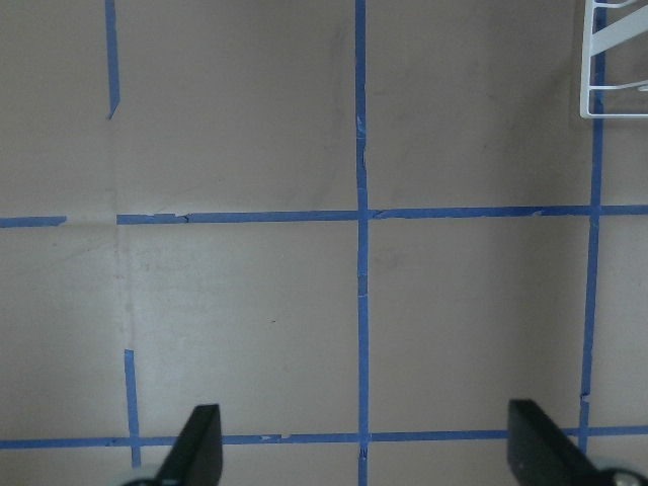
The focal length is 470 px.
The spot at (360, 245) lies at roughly 482 mm from the camera.
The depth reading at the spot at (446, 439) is 507 mm.
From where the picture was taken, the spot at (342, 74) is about 463 mm away.
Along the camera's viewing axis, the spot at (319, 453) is 507 mm out.
